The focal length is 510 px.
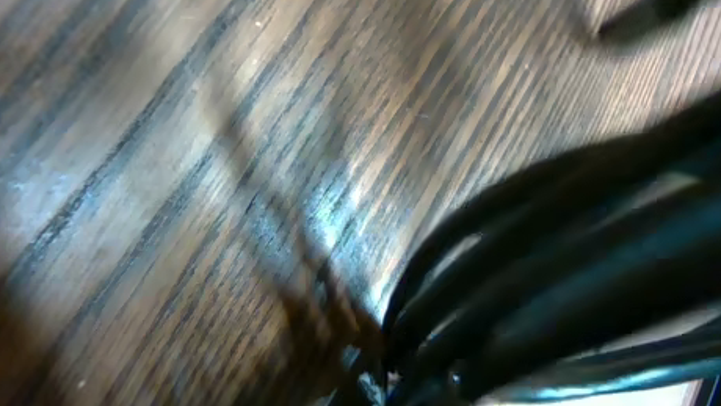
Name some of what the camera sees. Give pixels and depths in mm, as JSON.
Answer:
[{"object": "plug", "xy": [638, 14], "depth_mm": 141}]

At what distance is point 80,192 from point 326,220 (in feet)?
0.12

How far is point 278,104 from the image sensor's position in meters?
0.08

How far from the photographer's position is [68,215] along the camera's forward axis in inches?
2.52

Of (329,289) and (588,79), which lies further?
(588,79)

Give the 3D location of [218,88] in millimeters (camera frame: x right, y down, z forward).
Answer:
(-19, -16, 71)

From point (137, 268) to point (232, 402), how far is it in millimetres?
29

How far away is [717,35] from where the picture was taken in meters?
0.18

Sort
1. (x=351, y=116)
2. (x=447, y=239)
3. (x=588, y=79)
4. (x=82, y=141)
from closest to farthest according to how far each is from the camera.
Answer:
(x=82, y=141) < (x=351, y=116) < (x=447, y=239) < (x=588, y=79)

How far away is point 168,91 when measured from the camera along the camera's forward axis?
0.222ft

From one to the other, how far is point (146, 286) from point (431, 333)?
0.169ft

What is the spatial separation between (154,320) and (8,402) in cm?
1.8

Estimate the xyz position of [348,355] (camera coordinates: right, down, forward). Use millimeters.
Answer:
(-2, 29, 98)

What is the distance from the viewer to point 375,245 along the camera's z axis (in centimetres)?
9.6

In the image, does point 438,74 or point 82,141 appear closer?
point 82,141

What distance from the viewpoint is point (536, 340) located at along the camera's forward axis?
8.6 cm

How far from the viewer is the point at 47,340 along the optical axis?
2.60 inches

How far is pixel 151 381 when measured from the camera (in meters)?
0.07
